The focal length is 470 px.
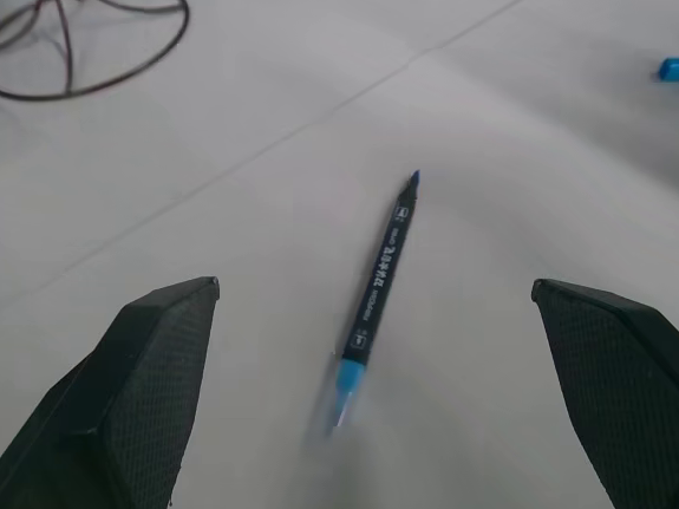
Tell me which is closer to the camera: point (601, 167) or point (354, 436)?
point (354, 436)

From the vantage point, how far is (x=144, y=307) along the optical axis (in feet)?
0.24

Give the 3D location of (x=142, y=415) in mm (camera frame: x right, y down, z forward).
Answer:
(-28, 23, 64)

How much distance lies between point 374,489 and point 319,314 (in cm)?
7.1

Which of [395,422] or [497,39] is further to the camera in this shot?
[497,39]

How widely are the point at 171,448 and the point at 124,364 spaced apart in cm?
2.1

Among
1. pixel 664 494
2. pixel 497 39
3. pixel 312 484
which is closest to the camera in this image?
pixel 664 494

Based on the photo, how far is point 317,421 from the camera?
6.67 inches

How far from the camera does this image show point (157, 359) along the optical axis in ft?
0.23

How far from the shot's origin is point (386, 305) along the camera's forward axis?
19.5 centimetres

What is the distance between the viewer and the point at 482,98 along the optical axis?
0.878 ft

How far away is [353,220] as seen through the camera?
0.22 metres

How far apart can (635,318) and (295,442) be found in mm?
125

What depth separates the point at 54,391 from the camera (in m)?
0.06

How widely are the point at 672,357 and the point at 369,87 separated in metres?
0.25

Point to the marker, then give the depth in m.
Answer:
[380,278], 0.199 m

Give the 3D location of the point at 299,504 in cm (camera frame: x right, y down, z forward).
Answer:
(-1.3, 8.3, 15.3)

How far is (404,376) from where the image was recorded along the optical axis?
0.577 feet
